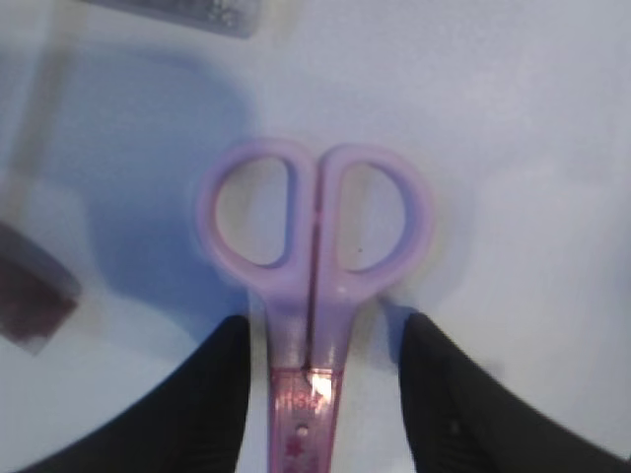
the spot at 511,457 depth (from camera) (cm) ... 6
distance between the spot at 453,322 and the spot at 605,383 (cm) ... 5
measured distance the spot at 511,457 to the spot at 490,52 (cm) ... 8
more remote of the spot at 490,52 and the spot at 605,383 ... spot at 605,383
nearer of the spot at 548,382 and the spot at 596,73 ... spot at 596,73
Euclidean distance the spot at 548,382 to the spot at 596,73 (cm) ... 8
